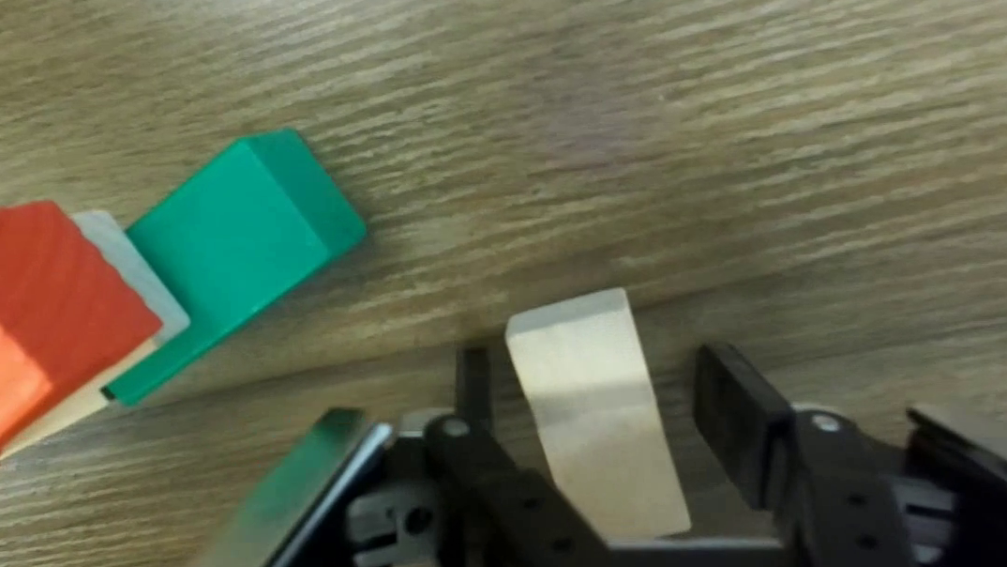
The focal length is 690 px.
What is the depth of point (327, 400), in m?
0.180
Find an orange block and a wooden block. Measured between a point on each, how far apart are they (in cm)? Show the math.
Orange block: at (27, 302), depth ≈ 10.4 cm
Wooden block: at (603, 412), depth ≈ 15.9 cm
Difference across the image ≈ 9.9 cm
Depth difference = 15.9 - 10.4 = 5.5 cm
Total distance = √(difference across the image² + depth difference²) = √(9.9² + 5.5²) = 11.3 cm
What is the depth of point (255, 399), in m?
0.182
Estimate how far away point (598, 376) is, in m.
0.157
